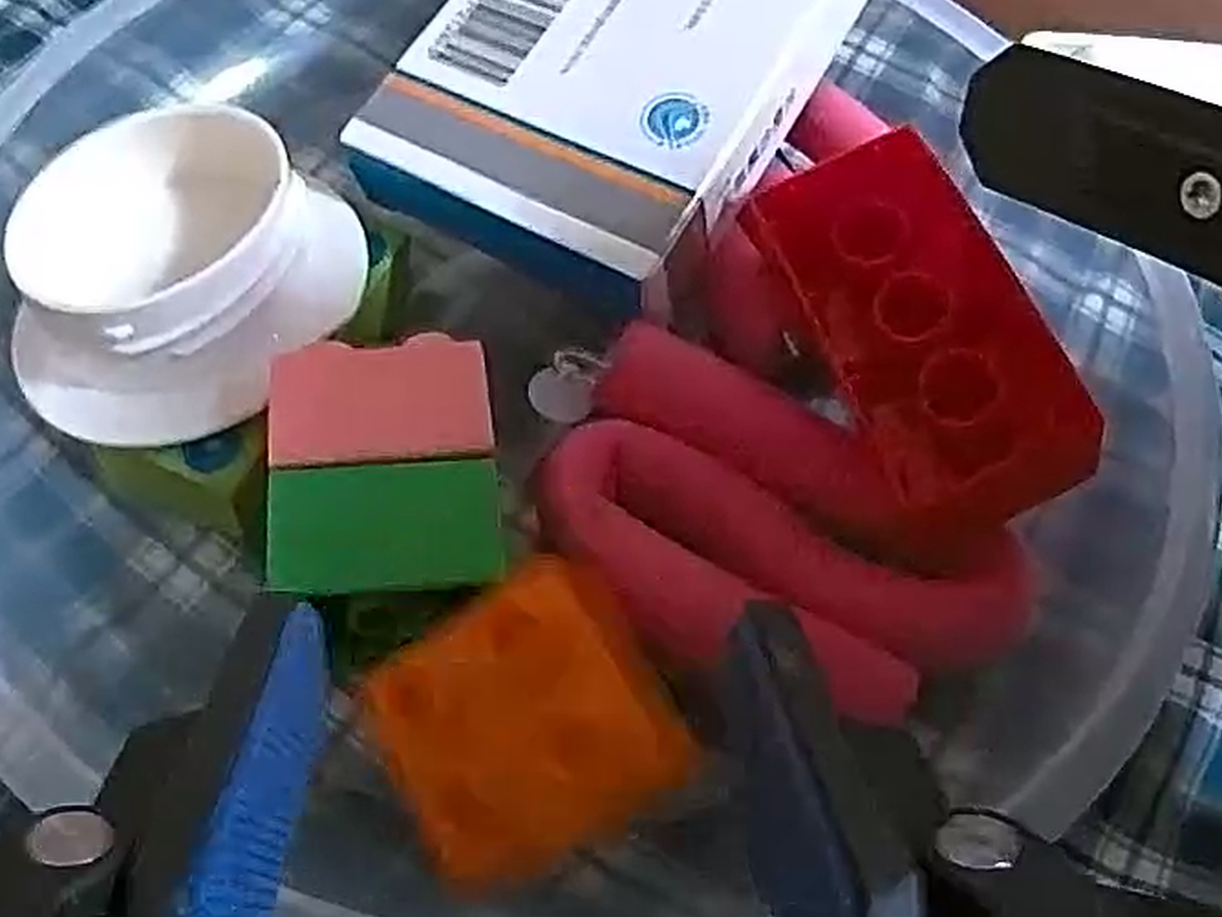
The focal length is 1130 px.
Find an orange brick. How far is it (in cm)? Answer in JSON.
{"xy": [525, 729], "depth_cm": 13.1}
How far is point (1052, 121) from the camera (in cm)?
12.1
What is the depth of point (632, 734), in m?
0.13
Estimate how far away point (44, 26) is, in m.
0.26
